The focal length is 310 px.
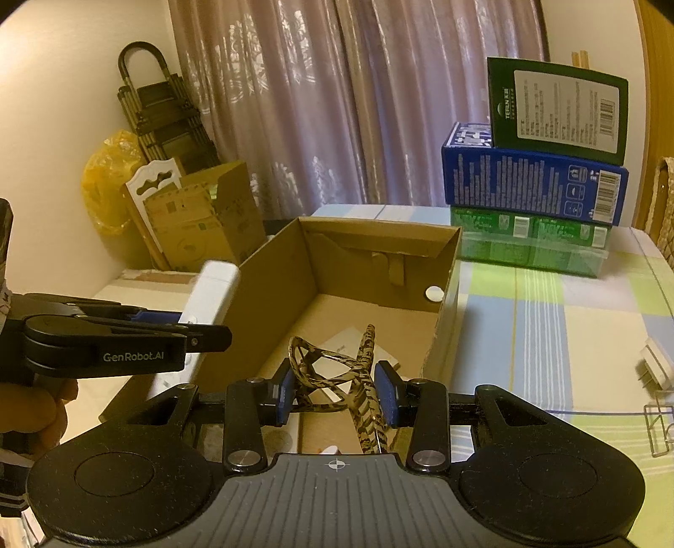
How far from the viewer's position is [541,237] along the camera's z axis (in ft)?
1.272

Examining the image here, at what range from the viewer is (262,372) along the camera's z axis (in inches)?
14.78

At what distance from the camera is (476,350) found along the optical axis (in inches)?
13.50

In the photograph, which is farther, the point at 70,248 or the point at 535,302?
the point at 70,248

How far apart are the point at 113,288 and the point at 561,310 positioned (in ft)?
5.517

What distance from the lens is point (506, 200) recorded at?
1.262 ft

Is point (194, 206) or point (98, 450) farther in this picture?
point (194, 206)

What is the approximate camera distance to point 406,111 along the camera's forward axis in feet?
4.016

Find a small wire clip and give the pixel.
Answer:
[659, 426]

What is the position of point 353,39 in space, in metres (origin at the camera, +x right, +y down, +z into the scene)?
(0.079, -1.060, 1.017)

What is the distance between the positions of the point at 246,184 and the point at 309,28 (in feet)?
2.745

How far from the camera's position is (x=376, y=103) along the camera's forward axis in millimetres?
1210

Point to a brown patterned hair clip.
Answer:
(333, 371)

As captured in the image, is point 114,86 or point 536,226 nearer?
point 536,226

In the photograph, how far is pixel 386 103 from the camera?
1218mm

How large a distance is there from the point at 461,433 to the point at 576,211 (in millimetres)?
342

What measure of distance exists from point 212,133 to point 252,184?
16.87 inches

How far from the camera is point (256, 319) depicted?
1.196 ft

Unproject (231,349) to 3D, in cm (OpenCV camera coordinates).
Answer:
(-11.4, 6.4, 33.2)
